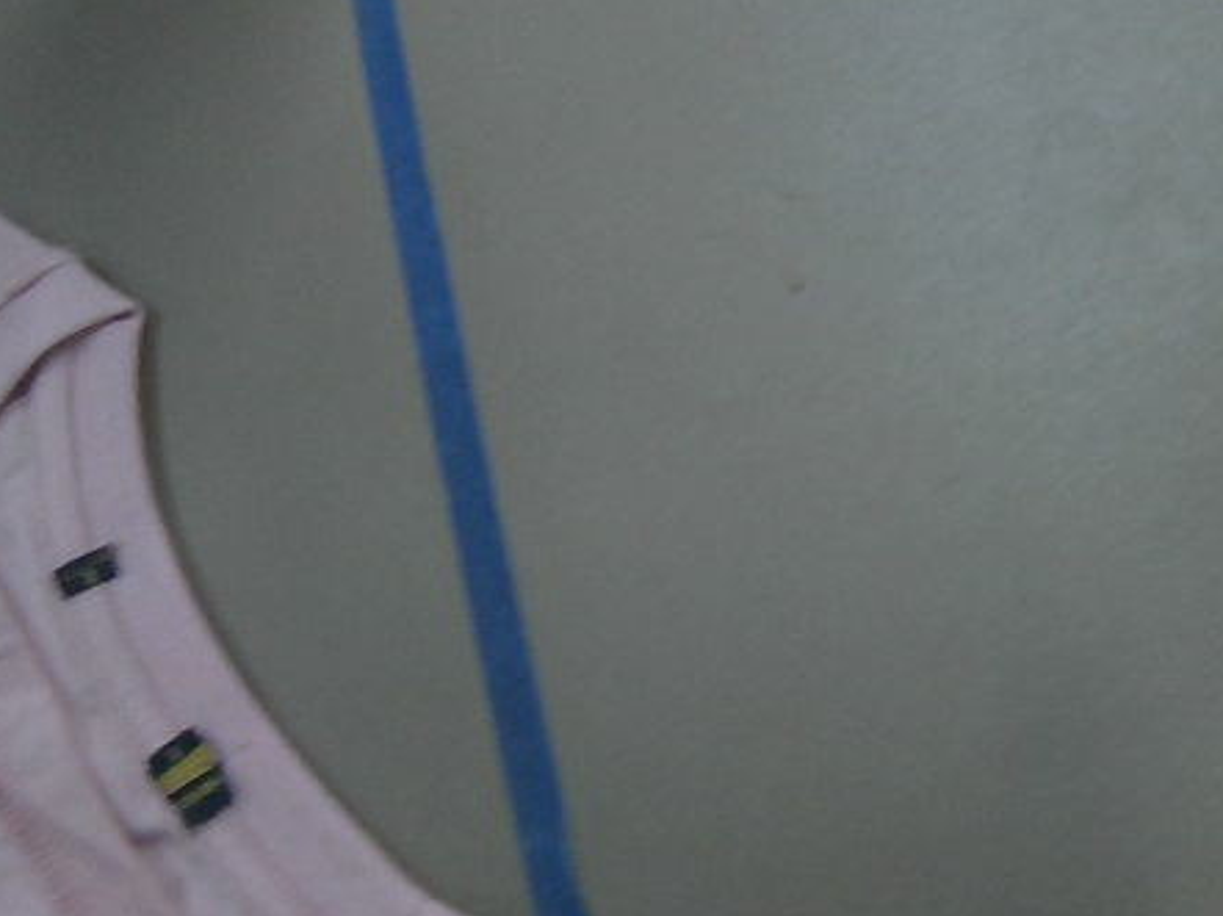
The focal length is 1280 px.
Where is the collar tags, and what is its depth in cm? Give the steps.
Pixel: (184, 781)
Opposite edges: (167, 741), (220, 812)
Size in pixels = √((220 − 167)² + (812 − 741)²) = 89 px
Real size ≈ 1.8 cm
Depth = focal length × real size ÷ size in pixels = 1280 × 1.8 ÷ 89 = 25.9 cm
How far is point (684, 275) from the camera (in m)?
0.26
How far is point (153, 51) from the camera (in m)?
0.30
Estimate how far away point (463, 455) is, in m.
0.26
